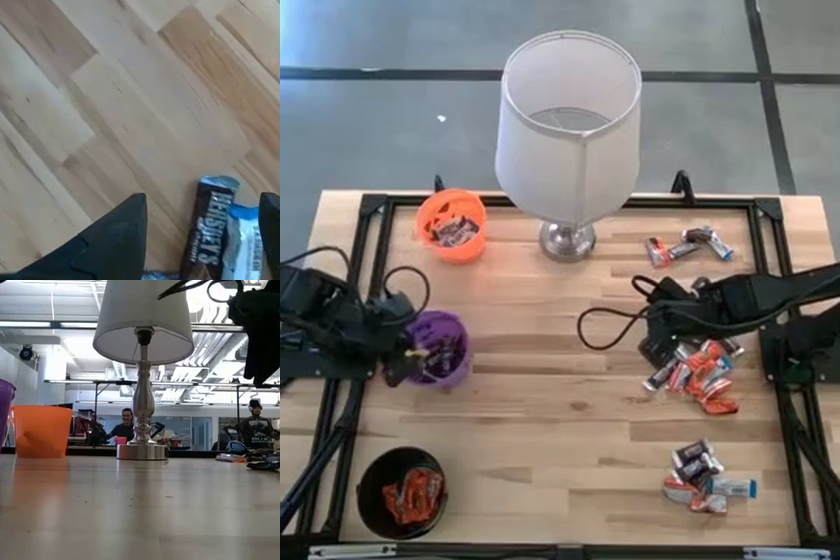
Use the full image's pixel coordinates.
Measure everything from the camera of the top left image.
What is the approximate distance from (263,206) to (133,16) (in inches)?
8.35

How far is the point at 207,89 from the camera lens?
0.824ft

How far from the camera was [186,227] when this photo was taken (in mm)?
238

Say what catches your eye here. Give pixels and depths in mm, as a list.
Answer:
- dark brown candy (206, 236): 222 mm

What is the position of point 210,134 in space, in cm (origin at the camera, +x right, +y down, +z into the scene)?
(5.4, -0.4, 24.6)

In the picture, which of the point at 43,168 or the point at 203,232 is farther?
the point at 43,168

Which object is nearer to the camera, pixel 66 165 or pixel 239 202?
pixel 239 202

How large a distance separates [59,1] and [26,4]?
1.07 inches

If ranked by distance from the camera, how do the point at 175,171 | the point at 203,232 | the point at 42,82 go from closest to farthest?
1. the point at 203,232
2. the point at 175,171
3. the point at 42,82

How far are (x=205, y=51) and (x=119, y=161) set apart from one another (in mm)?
109

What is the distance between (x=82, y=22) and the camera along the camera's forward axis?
27.2 cm

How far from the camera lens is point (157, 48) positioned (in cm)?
26.1

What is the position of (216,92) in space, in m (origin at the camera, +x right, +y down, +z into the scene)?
(0.060, -0.037, 0.250)

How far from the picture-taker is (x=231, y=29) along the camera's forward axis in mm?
256

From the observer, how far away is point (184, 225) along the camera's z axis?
23.8 centimetres

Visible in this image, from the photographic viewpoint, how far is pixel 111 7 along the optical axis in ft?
0.89

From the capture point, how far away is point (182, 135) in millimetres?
248

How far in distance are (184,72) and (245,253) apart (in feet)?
0.46
